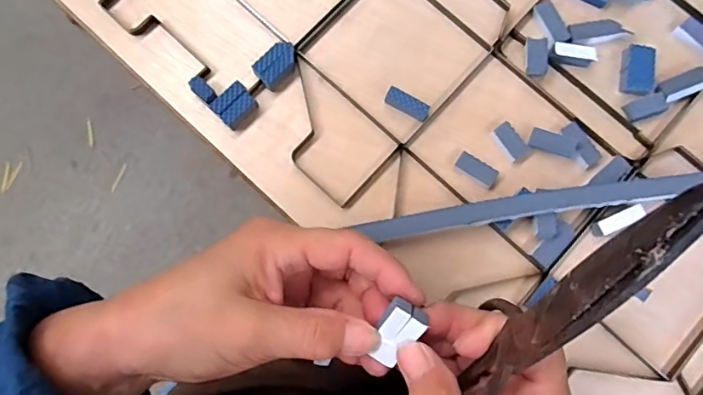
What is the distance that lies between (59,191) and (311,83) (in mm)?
988

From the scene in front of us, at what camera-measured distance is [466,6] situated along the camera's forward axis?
0.33 meters

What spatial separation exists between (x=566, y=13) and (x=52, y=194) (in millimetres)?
1109

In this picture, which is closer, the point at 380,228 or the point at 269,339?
the point at 269,339

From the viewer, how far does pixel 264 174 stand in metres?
0.31

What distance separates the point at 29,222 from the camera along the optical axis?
1.09m

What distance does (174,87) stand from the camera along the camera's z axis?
32.1cm

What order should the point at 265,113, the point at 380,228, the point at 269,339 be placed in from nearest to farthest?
the point at 269,339
the point at 380,228
the point at 265,113

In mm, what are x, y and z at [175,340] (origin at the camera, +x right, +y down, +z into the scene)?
(-75, 61, 212)

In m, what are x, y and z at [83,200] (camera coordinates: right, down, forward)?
(-0.583, 0.006, 1.088)

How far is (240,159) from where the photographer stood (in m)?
0.31

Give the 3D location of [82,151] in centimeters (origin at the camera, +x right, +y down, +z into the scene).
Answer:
(-59.3, -10.2, 110.3)

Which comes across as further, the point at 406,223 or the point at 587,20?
the point at 587,20

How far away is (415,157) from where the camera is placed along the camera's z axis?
0.31 metres

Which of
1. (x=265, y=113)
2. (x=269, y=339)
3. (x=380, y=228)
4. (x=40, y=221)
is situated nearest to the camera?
(x=269, y=339)

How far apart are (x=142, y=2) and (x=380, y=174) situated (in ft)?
0.64

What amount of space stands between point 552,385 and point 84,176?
111.6 cm

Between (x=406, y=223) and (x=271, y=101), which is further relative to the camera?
(x=271, y=101)

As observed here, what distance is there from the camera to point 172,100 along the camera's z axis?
31.9 cm

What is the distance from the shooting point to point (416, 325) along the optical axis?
228 mm

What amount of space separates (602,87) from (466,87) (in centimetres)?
8.9

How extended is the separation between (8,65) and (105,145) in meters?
0.33

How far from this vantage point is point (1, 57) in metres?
1.18
